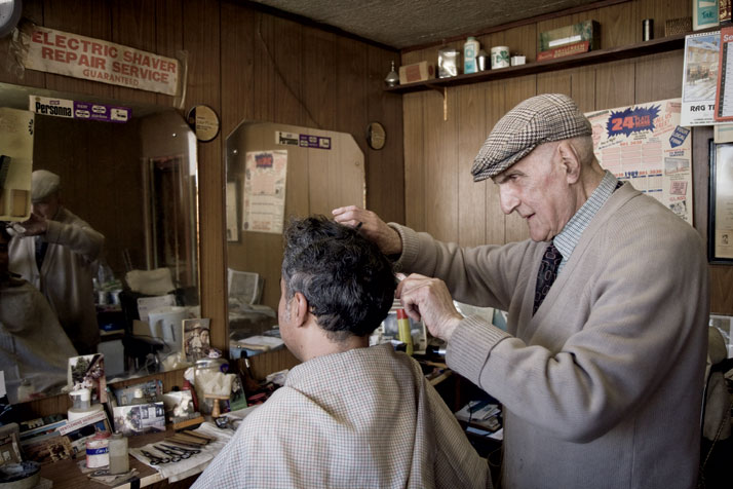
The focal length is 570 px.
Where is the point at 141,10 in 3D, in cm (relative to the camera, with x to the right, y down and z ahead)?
(-93, -97, 235)

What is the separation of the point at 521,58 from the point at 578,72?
1.06ft

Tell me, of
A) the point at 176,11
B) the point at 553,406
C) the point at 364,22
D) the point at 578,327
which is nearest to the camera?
the point at 553,406

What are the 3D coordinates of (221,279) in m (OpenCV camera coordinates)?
(-0.69, 0.17, 2.68)

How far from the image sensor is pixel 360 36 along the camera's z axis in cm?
342

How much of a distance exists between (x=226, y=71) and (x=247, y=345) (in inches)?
52.4

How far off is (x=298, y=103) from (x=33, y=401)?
73.5 inches

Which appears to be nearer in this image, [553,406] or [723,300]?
[553,406]

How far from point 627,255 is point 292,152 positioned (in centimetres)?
210

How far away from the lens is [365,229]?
1654 millimetres

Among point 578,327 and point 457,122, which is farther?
point 457,122

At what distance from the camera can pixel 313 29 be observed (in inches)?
124

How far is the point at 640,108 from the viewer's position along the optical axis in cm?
294

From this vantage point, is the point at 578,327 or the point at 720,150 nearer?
the point at 578,327

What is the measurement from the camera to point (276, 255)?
116 inches

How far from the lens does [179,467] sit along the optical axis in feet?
6.33

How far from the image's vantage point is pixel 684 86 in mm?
2688

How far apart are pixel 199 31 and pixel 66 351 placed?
4.89ft

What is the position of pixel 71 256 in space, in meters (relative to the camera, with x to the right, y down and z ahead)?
(-1.12, 0.04, 2.15)

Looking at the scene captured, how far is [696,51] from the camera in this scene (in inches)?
104

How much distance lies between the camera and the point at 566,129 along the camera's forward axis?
4.53 ft

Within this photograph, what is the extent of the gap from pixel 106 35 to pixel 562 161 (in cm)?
184

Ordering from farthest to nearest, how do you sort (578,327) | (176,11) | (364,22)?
(364,22), (176,11), (578,327)
